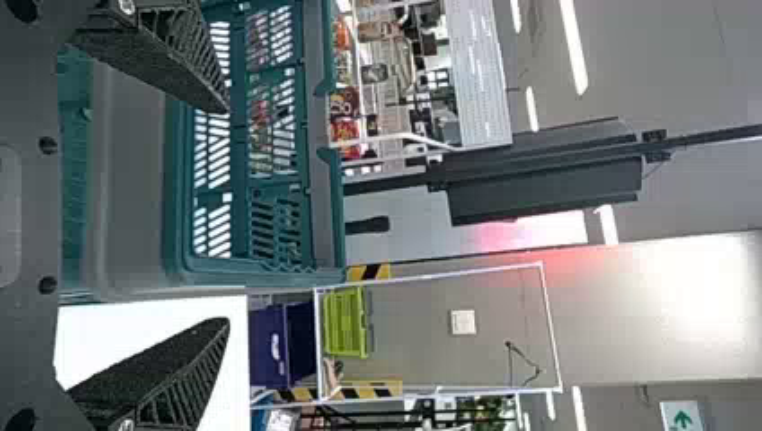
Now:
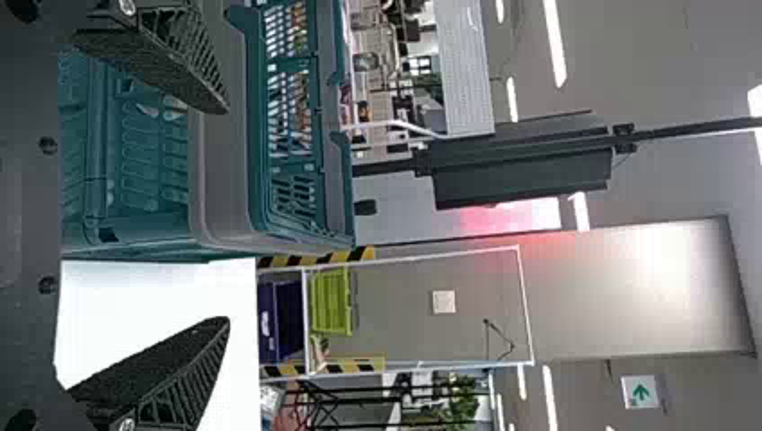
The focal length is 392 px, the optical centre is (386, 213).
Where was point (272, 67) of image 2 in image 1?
[254, 77]
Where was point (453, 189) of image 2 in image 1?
[470, 204]
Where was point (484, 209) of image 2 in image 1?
[504, 224]
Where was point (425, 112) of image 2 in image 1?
[443, 124]
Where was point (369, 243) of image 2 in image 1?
[383, 260]
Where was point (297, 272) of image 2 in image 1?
[309, 292]
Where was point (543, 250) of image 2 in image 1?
[569, 266]
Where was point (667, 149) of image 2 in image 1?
[701, 157]
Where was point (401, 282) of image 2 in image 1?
[418, 302]
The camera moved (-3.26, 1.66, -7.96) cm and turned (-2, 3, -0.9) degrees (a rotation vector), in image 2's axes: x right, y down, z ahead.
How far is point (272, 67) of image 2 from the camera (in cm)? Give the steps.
Same point in image 1: (254, 77)
Lens distortion: small
Corrected for the turn = (254, 77) rotated by (2, -3, 0.9) degrees = (231, 56)
Parallax in x = 231 - 272 = -41 px
Pixels from centre = 231 - 386 = -155 px
Depth = (focal length * move right - pixels from centre * move ahead) / parallax = (392 * (-3.26) - (-155) * (-7.96)) / (-41) = (-1277.92 - 1233.8) / (-41) = -2511.72 / (-41) = 61.3 cm
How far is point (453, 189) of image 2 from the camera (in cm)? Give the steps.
Same point in image 1: (470, 204)
Lens distortion: small
Corrected for the turn = (470, 204) rotated by (2, -3, 0.9) degrees = (449, 192)
Parallax in x = 449 - 453 = -4 px, too small to triangulate
Depth by eye: about 160.2 cm
